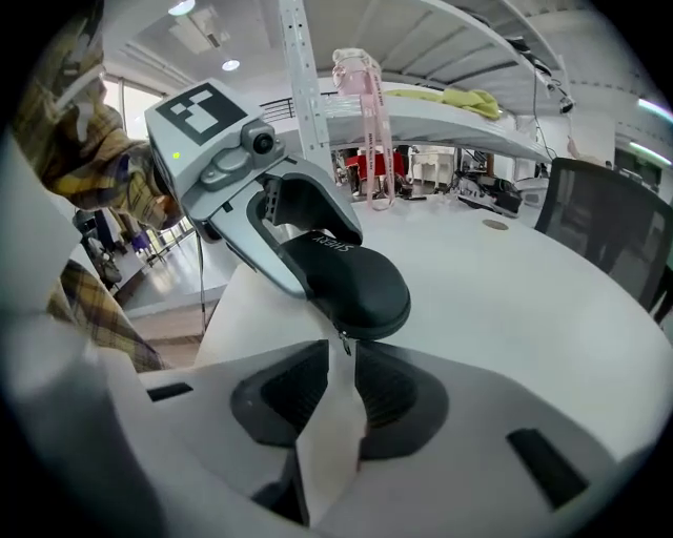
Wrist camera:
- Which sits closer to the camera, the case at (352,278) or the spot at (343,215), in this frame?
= case at (352,278)
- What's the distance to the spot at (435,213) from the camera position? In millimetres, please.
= 628
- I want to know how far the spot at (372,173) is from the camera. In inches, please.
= 13.4
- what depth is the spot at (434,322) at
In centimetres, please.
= 12.4
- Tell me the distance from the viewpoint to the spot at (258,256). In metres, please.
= 0.103
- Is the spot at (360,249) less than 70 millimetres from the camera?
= Nope
